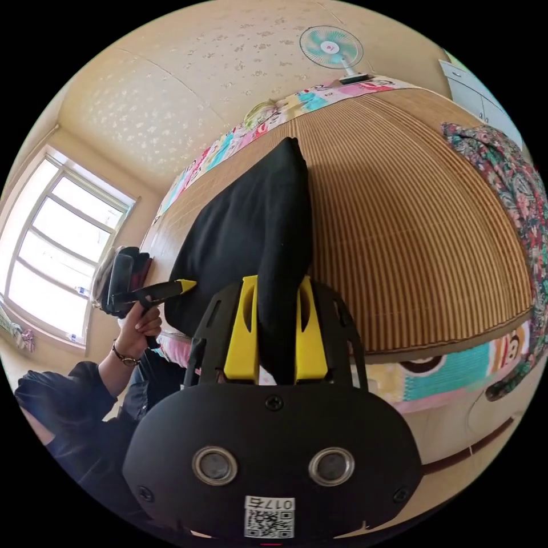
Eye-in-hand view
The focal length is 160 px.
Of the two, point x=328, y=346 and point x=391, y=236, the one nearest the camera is point x=328, y=346.
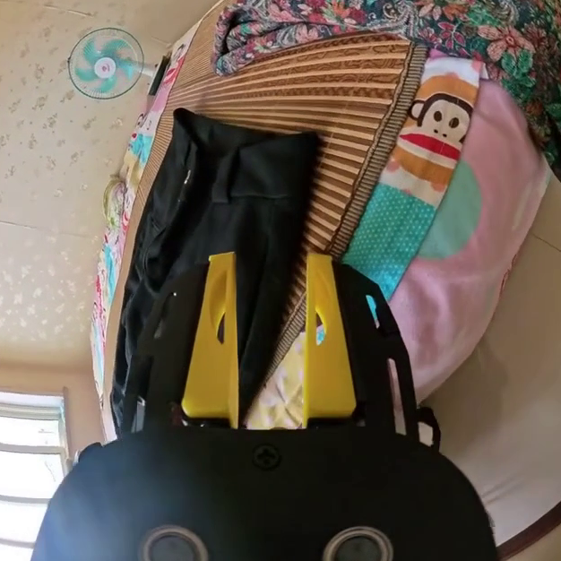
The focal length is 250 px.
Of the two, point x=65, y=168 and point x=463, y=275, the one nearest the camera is point x=463, y=275.
